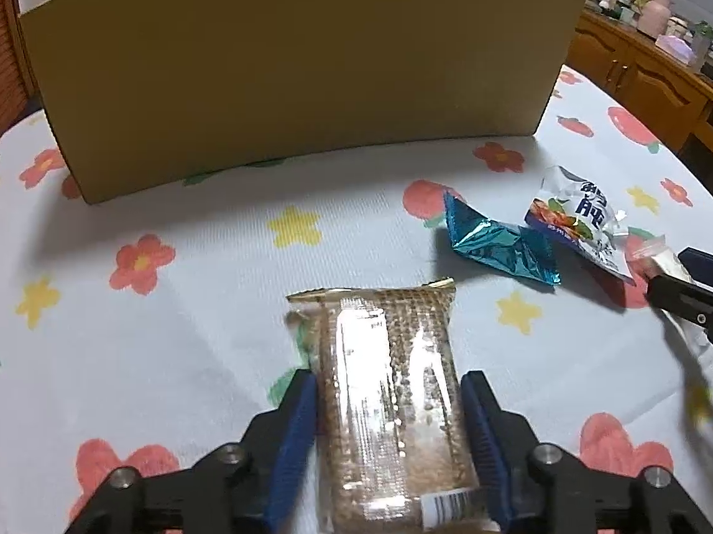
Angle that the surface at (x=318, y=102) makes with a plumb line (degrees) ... 4 deg
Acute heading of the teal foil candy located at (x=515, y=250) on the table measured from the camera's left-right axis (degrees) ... 9 deg
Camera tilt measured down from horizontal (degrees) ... 51 deg
